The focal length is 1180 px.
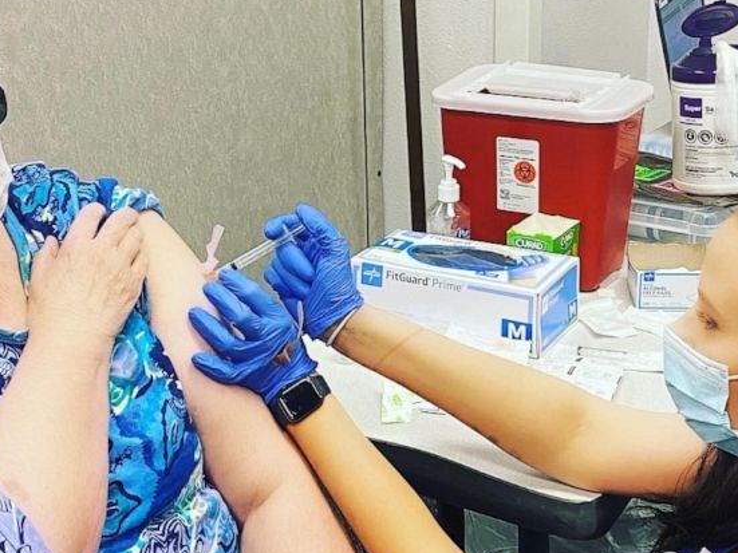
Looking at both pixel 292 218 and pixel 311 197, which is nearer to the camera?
pixel 292 218

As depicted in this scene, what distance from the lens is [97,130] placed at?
232 cm

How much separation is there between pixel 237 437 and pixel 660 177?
1.18m

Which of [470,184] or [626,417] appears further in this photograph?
[470,184]

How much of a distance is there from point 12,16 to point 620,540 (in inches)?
56.6

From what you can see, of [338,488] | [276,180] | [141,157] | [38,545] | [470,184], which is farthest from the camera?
[276,180]

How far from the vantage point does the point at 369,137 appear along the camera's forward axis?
323cm

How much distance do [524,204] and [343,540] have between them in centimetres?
82

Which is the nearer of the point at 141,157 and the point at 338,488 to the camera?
the point at 338,488

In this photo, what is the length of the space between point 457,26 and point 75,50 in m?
1.12

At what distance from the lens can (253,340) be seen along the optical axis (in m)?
1.36

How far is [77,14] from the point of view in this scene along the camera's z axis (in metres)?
2.22

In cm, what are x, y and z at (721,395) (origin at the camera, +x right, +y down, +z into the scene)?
(36, 12, 120)

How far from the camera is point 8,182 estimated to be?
1286 mm

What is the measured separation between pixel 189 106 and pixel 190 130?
0.05 metres

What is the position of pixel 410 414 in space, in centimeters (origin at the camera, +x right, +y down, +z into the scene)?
(6, 18, 157)

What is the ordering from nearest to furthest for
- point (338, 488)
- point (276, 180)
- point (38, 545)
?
point (38, 545) → point (338, 488) → point (276, 180)

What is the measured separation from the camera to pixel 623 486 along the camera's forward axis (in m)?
1.43

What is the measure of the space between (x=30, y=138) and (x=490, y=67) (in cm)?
85

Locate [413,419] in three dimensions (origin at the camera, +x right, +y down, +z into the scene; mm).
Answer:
(58, 190, 1559)

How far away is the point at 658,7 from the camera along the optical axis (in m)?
2.48

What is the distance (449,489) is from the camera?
1.48 meters

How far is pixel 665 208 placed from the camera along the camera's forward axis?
6.94 ft
